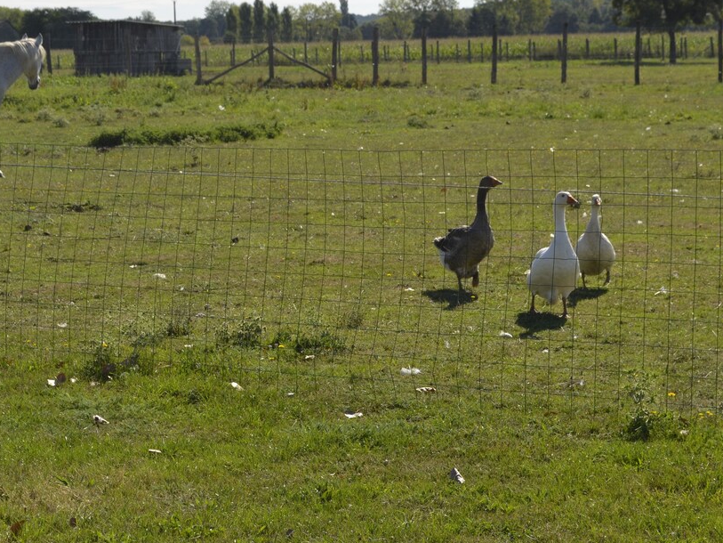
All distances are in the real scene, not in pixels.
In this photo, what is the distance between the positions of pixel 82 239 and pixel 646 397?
743 cm

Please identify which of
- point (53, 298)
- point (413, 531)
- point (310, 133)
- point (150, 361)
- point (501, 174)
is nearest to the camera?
point (413, 531)

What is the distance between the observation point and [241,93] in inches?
1275

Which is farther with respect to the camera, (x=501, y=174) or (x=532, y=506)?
(x=501, y=174)

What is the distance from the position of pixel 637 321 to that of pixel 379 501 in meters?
4.50

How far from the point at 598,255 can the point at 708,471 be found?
458 centimetres

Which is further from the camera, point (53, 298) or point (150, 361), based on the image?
point (53, 298)

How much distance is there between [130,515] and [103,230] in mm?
8670

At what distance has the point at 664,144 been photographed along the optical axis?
68.8 ft

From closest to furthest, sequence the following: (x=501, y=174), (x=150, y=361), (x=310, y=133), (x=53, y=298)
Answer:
1. (x=150, y=361)
2. (x=53, y=298)
3. (x=501, y=174)
4. (x=310, y=133)

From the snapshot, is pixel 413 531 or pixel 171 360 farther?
pixel 171 360

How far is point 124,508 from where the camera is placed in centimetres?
582

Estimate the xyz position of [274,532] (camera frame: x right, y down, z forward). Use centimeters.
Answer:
(-45, 134, 561)

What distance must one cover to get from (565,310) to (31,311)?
16.0 ft

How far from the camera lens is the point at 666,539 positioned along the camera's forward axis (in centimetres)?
553

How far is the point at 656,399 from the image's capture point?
7181mm

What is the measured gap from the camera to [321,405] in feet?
24.5

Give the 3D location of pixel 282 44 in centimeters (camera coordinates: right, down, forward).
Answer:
(-512, -1464, 7016)

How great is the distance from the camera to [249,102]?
2975cm

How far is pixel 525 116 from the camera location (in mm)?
26344

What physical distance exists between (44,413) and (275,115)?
19.9m

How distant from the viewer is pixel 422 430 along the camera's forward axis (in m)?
6.97

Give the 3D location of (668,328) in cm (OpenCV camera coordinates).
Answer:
(249, 46, 895)
